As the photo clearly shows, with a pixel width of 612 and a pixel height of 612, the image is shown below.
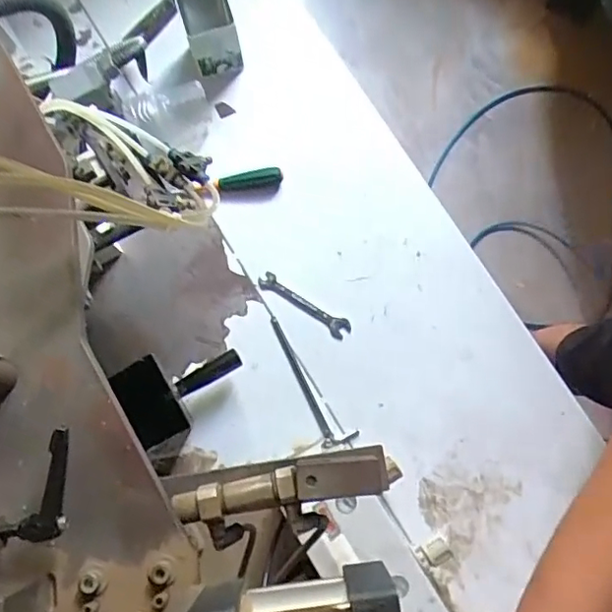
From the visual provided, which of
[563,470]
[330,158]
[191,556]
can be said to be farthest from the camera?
[330,158]

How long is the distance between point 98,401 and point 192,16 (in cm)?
57.8

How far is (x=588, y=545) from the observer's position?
0.291 m

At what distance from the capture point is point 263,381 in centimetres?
72.9

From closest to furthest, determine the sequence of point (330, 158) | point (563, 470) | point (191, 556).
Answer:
point (191, 556) < point (563, 470) < point (330, 158)

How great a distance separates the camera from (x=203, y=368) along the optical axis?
0.692 m

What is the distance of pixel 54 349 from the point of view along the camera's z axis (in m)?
0.426

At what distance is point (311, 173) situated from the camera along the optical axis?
793 millimetres

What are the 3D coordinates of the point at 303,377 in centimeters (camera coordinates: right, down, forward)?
(-0.3, 8.9, 73.1)

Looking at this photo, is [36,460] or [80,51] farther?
[80,51]

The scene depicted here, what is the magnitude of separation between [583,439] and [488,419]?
4.48 inches

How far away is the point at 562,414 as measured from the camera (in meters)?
0.712

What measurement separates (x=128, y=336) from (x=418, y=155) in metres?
0.969

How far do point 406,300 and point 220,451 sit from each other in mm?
298

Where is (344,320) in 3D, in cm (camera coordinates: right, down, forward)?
(4.9, 1.8, 73.8)

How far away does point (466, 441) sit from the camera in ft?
2.343

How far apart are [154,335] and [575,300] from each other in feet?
3.384

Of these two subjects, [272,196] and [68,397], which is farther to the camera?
[272,196]

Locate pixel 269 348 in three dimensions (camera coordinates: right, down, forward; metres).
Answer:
(-0.046, 0.054, 0.734)

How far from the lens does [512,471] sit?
70.7 centimetres

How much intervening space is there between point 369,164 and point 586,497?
55.0cm

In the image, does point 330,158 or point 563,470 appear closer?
point 563,470

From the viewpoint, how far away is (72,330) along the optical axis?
431 millimetres
